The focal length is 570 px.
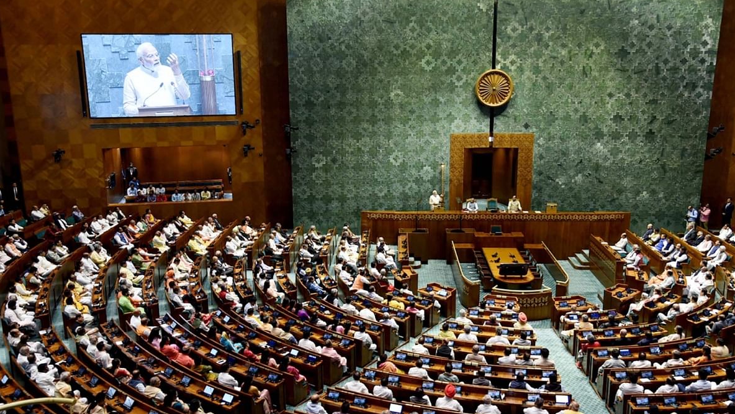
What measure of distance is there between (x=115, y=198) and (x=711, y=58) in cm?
2203

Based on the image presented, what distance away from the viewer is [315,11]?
20.0m

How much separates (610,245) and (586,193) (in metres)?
2.87

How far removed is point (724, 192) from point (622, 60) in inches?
244

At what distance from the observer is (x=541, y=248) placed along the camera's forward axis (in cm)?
1775

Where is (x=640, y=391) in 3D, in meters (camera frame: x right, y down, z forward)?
(4.27, 2.88, 8.89)

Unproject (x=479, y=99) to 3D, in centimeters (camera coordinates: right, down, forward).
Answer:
(399, -384, 2025)

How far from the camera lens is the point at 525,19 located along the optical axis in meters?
19.7

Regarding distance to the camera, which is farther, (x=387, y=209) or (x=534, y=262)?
(x=387, y=209)

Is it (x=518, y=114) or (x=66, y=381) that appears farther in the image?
(x=518, y=114)

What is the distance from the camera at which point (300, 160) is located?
20985mm

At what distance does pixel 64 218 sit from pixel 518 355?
15169 mm

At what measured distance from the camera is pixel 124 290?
1205cm

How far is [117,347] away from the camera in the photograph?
31.9 feet

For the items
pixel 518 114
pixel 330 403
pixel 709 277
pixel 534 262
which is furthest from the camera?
pixel 518 114

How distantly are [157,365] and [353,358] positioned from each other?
11.5ft

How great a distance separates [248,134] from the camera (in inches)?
829

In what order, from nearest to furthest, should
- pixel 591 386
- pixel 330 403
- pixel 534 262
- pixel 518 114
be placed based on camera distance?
1. pixel 330 403
2. pixel 591 386
3. pixel 534 262
4. pixel 518 114

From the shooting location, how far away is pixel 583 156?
20532mm

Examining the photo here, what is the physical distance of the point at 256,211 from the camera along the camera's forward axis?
2180 centimetres

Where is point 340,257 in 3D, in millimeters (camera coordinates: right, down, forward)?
(-764, 1431, 16077)

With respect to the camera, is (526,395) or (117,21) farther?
(117,21)

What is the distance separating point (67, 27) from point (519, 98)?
51.7ft
